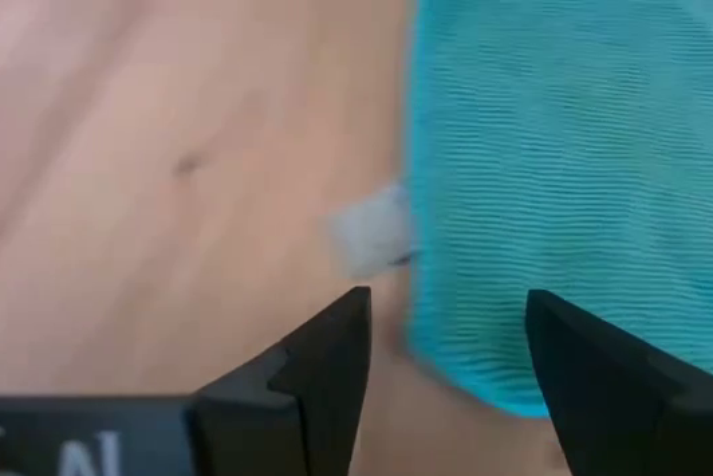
Q1. to point at the small white tag how must the gripper move in left right and up down
1. 2cm left; 2cm up
2. 2cm right; 2cm up
A1. 1

